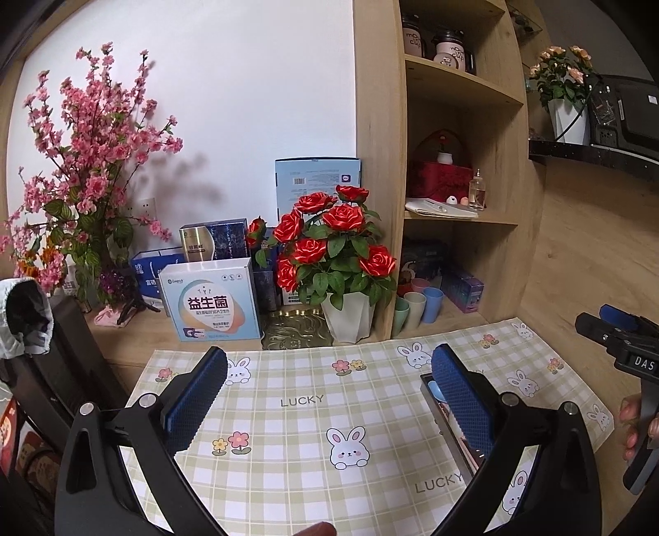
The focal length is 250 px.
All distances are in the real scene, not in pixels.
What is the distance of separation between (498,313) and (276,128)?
3.265 ft

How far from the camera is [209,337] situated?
699 mm

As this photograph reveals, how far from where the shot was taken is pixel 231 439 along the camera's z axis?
0.388m

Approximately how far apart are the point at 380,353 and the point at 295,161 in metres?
0.611

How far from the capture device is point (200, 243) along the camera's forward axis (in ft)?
2.275

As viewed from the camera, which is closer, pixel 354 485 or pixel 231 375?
pixel 354 485

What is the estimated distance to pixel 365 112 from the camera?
65.3cm

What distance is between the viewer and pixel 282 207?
0.786m

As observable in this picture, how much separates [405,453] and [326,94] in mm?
1031

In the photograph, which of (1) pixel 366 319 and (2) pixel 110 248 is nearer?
(1) pixel 366 319

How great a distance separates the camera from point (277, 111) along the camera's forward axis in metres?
0.730

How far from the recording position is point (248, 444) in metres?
0.384

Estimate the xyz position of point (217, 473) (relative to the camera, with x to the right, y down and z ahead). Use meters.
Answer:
(-0.195, 0.351, 0.313)

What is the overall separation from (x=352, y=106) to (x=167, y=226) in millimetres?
815

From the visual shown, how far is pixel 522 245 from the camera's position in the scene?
0.629 m

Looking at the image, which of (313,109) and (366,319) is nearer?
(366,319)

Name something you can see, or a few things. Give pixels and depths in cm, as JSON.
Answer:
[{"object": "tray", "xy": [447, 425], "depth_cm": 37.2}]

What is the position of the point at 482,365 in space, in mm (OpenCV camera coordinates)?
(412, 243, 554)
